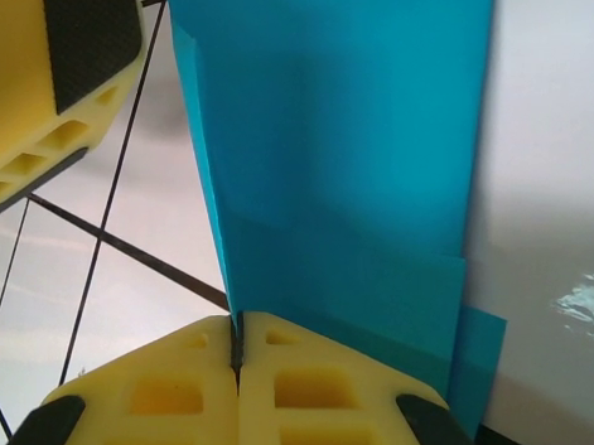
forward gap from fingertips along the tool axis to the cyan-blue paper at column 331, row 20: 57 mm
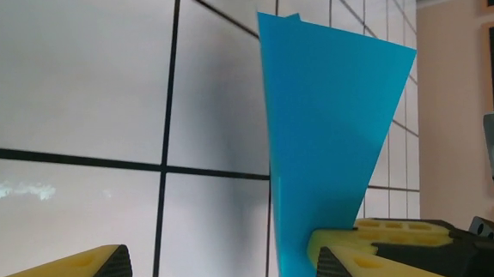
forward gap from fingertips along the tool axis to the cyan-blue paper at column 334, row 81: 83 mm
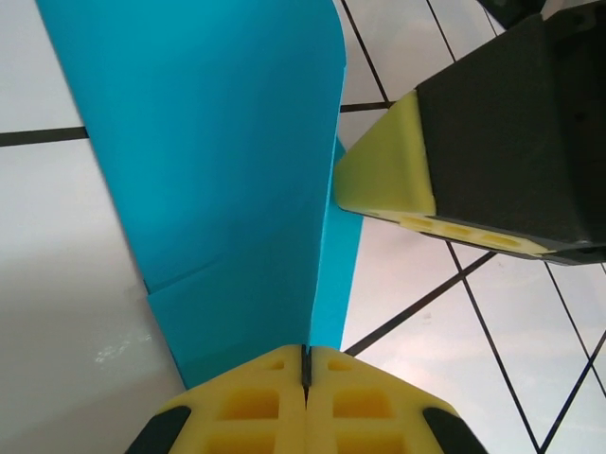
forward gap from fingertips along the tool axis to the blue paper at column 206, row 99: 61 mm
